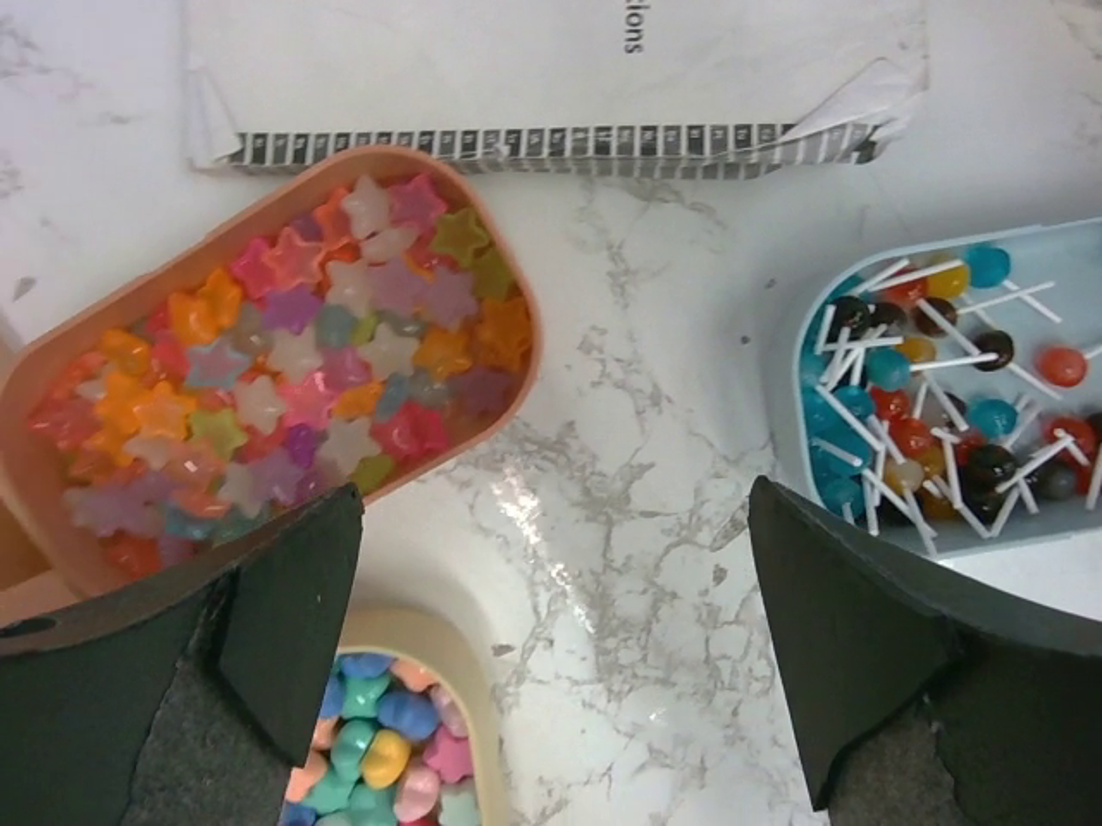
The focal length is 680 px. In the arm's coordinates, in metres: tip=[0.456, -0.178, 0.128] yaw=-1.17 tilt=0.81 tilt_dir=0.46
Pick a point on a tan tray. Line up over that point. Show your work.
Tan tray: at (31, 480)
Spot straight below the gripper: (575, 443)
Error right in the picture ≈ -0.188 m
Error up in the picture ≈ -0.010 m
Picture right, in the arm's axes = (cos(yaw), sin(yaw)) = (cos(-1.17), sin(-1.17)) = (0.390, -0.921)
Picture up, in the arm's axes = (-sin(yaw), cos(yaw)) = (0.921, 0.390)
Move = error right × picture right + error up × picture up = -0.188 × (0.390, -0.921) + (-0.010) × (0.921, 0.390) = (-0.083, 0.169) m
Target = tip + move = (0.456, -0.178) + (-0.083, 0.169) = (0.373, -0.009) m
Distance to move = √((-0.083)² + 0.169²) = 0.188 m
Lined up before moving (within 0.02 m)? 0.188 ≥ 0.02, so no
